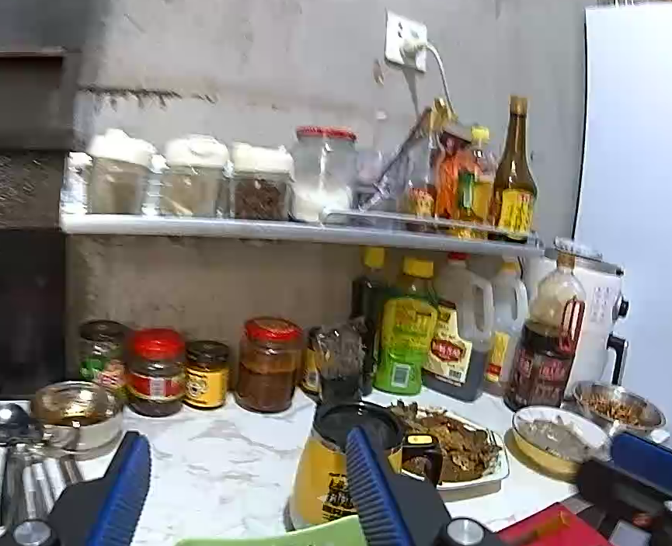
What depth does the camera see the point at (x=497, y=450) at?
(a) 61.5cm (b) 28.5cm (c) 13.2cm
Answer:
(a) 61.5cm
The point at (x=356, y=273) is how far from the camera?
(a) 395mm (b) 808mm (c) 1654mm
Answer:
(b) 808mm
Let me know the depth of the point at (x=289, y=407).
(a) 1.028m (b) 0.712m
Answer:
(b) 0.712m
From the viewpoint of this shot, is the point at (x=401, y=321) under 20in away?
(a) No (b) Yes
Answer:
(a) No
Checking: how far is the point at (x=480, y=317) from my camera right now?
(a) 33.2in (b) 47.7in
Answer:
(a) 33.2in
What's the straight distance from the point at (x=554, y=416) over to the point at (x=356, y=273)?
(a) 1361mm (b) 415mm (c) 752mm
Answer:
(b) 415mm
